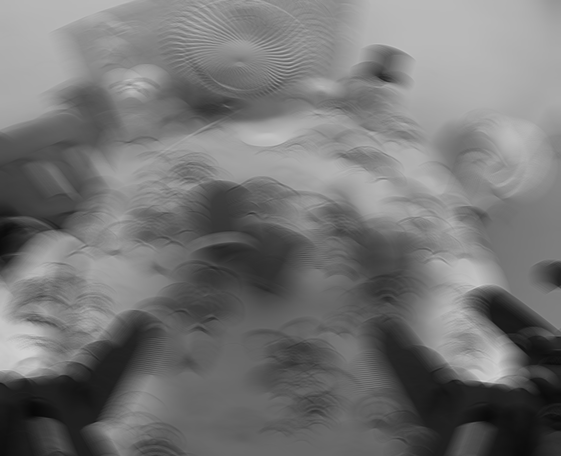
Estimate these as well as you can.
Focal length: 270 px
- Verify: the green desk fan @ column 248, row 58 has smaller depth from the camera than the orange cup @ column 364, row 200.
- yes
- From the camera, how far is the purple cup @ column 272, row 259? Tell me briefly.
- The depth is 31.6 centimetres.
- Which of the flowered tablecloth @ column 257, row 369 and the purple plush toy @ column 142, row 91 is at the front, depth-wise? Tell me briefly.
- The flowered tablecloth is closer to the camera.
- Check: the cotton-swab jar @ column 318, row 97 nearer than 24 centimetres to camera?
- no
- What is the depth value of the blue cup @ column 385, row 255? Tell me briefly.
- 31.0 centimetres.
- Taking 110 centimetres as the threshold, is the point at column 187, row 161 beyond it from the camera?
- no
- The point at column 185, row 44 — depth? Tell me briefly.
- Roughly 28.2 centimetres.
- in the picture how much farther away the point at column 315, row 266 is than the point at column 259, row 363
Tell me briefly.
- It's 7.4 centimetres farther away.
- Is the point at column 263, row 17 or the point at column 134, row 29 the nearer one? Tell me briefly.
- the point at column 263, row 17
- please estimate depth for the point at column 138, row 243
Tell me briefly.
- Depth: 37.6 centimetres.
